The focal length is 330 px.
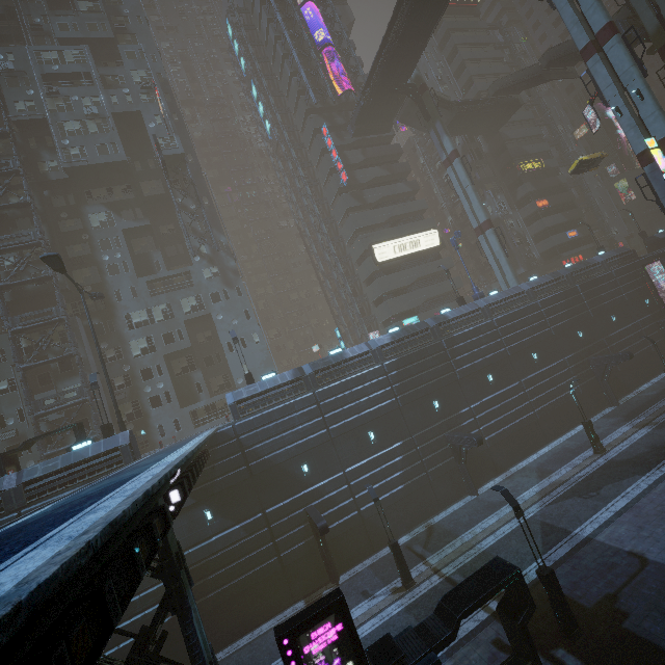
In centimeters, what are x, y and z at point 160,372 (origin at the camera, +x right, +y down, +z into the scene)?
(-1807, 420, 3494)

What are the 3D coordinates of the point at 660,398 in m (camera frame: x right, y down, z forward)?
(29.16, 5.87, 29.58)

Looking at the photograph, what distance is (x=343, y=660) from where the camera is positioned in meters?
10.2

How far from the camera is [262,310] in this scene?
6319cm

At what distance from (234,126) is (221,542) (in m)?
77.0

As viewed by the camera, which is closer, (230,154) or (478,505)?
(478,505)

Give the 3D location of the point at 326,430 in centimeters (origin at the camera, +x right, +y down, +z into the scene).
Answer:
(-41, 709, 2402)

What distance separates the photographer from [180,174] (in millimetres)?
40312

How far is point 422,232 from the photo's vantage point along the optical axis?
44.8 m

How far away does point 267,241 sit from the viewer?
6825 centimetres

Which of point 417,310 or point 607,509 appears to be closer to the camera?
point 607,509

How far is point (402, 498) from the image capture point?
80.2 ft

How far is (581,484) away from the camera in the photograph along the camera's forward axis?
21.8m

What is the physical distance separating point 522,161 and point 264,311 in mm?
49354

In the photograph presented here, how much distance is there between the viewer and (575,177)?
5631cm

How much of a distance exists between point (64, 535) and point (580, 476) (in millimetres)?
28661

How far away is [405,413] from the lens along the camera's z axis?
26.2 metres

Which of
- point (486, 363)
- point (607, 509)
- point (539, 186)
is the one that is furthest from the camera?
point (539, 186)

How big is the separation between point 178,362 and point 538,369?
3694cm

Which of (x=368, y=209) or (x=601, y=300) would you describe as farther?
(x=368, y=209)

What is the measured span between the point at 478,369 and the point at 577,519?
490 inches

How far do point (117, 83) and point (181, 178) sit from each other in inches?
568

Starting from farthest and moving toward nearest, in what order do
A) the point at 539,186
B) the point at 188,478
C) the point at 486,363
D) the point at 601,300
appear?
the point at 539,186 → the point at 601,300 → the point at 486,363 → the point at 188,478
